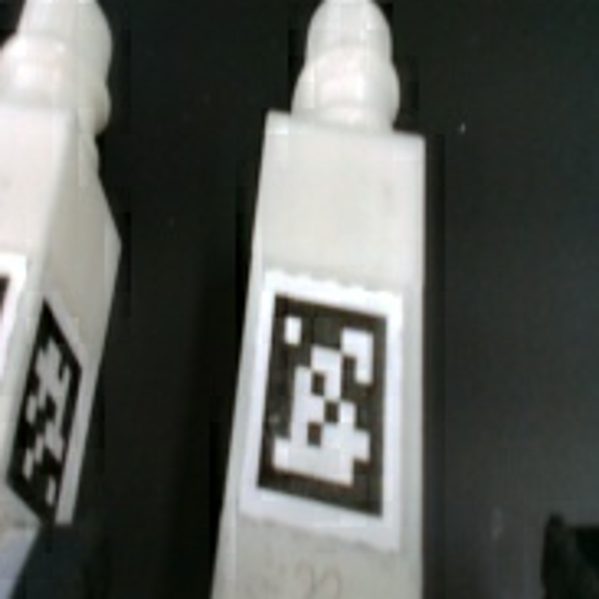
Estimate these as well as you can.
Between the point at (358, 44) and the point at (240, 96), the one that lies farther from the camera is the point at (240, 96).
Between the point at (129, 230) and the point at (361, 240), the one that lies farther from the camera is the point at (129, 230).
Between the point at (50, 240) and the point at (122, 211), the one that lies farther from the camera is the point at (122, 211).
